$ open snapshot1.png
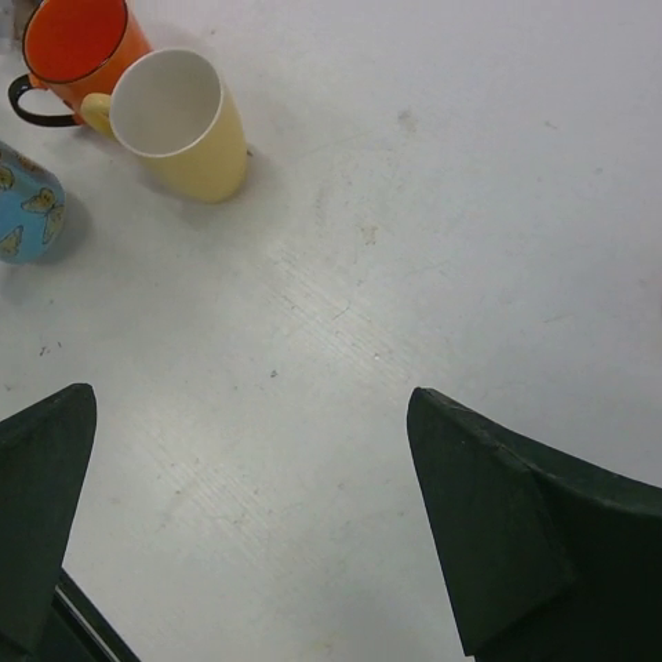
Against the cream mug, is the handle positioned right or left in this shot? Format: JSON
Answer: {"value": "left"}
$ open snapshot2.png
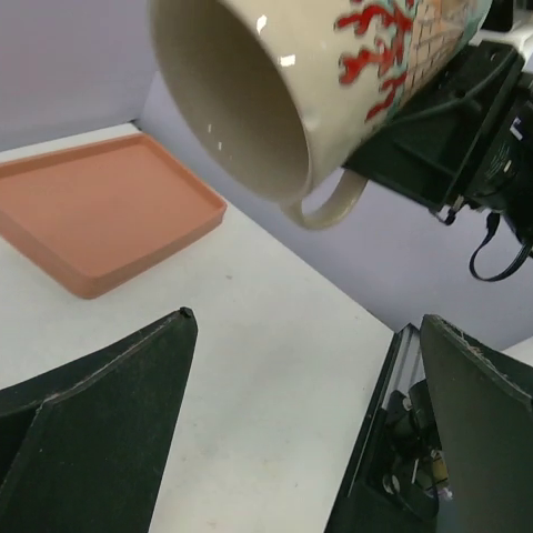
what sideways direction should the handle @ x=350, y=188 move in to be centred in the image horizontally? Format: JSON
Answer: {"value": "left"}
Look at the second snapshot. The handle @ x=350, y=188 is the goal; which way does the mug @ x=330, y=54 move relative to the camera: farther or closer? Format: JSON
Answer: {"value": "farther"}
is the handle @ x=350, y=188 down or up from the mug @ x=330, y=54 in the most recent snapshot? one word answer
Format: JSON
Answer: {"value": "down"}
